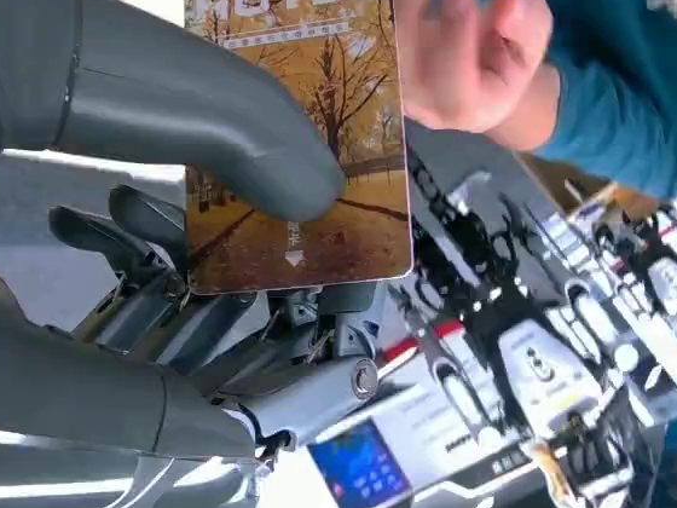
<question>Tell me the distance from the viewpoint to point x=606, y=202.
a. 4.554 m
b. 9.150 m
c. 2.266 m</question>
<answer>c.</answer>
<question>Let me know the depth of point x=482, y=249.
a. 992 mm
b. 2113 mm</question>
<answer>b.</answer>
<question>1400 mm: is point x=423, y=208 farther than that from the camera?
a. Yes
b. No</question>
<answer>a.</answer>
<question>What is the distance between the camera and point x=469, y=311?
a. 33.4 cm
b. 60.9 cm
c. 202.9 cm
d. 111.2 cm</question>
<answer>c.</answer>
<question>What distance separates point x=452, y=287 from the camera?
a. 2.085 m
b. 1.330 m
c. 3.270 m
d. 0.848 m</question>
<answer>a.</answer>
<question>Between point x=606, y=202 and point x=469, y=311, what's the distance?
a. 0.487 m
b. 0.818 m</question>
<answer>b.</answer>
